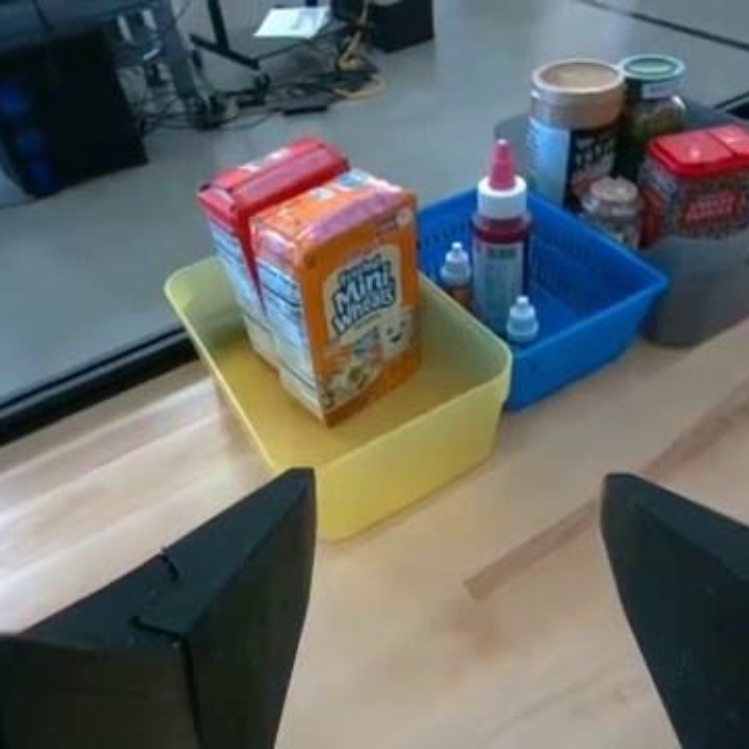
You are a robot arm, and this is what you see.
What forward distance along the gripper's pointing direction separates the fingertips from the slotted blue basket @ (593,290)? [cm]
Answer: 31.2
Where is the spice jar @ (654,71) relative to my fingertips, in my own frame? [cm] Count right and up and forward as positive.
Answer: (15.4, 9.5, 38.1)
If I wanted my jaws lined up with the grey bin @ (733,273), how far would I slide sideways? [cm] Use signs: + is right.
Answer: 17.3
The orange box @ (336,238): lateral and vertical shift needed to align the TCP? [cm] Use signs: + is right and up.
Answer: (-4.0, 1.1)
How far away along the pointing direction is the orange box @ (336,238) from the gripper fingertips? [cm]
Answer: 21.7
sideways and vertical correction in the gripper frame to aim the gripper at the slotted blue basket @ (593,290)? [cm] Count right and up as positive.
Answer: (10.8, -3.4)
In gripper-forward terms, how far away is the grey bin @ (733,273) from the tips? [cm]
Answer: 27.2
